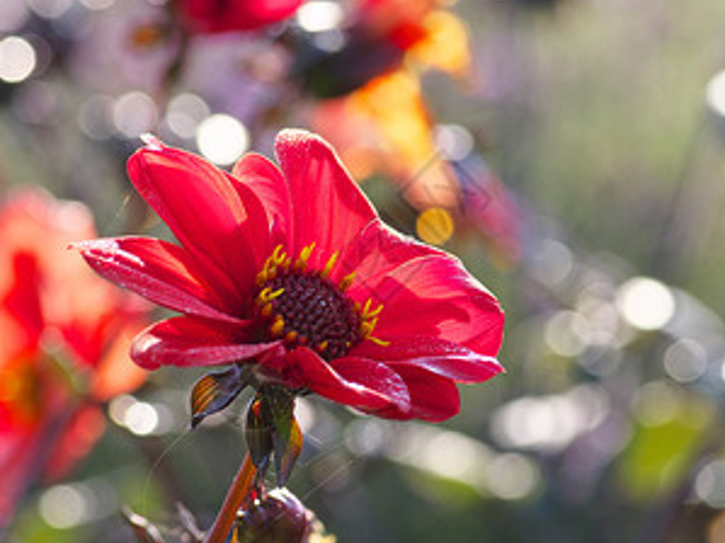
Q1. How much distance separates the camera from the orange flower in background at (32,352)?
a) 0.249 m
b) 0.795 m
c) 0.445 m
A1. b

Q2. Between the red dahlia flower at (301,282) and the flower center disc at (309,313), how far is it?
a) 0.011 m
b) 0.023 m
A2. a

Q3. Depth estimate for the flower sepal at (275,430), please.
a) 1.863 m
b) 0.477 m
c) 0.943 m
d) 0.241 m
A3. b

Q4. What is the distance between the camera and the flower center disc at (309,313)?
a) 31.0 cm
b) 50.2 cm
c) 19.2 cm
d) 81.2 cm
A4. b

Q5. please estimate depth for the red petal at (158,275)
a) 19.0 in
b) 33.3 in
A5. a

